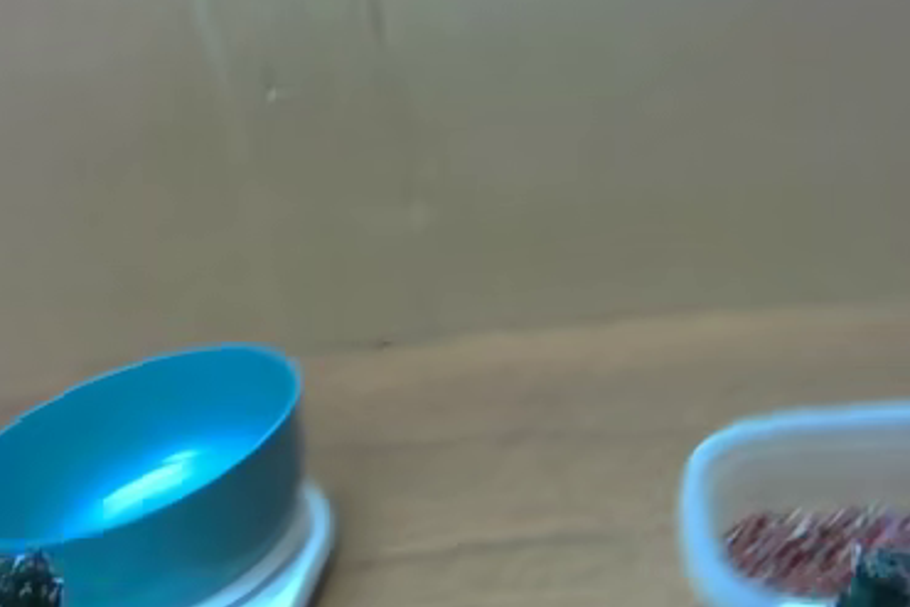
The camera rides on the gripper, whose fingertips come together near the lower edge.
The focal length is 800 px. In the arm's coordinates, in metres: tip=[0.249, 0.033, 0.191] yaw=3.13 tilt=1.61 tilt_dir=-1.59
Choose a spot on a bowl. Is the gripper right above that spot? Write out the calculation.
Bowl: at (126, 487)
Spot straight below the gripper: below the picture
Offset right in the picture ≈ -0.215 m
Offset up in the picture ≈ 0.299 m
Picture right, in the arm's axes = (cos(yaw), sin(yaw)) = (cos(3.13), sin(3.13)) = (-1.000, 0.012)
Picture up, in the arm's axes = (-sin(yaw), cos(yaw)) = (-0.012, -1.000)
Move = offset right × picture right + offset up × picture up = -0.215 × (-1.000, 0.012) + 0.299 × (-0.012, -1.000) = (0.211, -0.302) m
Goal = tip + move = (0.249, 0.033) + (0.211, -0.302) = (0.460, -0.269) m
Length of the move = √(0.211² + (-0.302)²) = 0.368 m
Lined up (within 0.02 m)? 0.368 ≥ 0.02, so no
